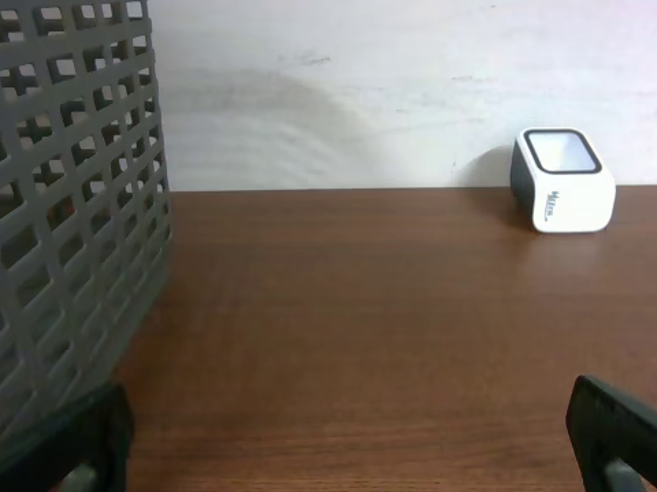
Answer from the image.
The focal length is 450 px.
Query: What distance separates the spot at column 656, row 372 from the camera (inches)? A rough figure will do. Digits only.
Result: 12
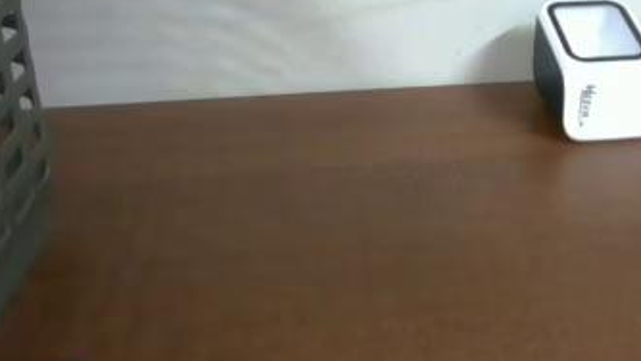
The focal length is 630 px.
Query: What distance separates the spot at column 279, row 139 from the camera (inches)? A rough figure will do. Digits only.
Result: 22
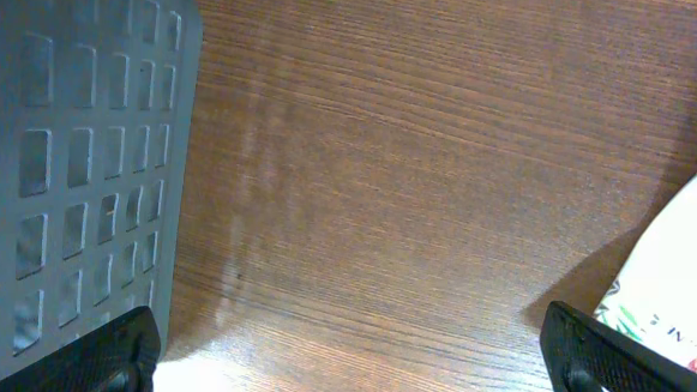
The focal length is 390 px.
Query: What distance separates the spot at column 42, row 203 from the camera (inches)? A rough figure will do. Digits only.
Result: 7
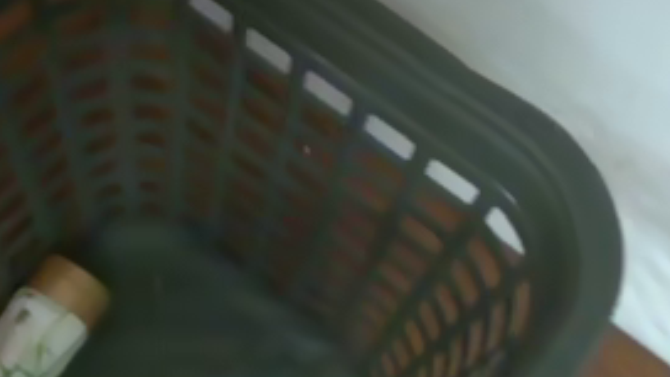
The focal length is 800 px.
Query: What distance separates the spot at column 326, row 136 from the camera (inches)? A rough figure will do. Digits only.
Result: 15
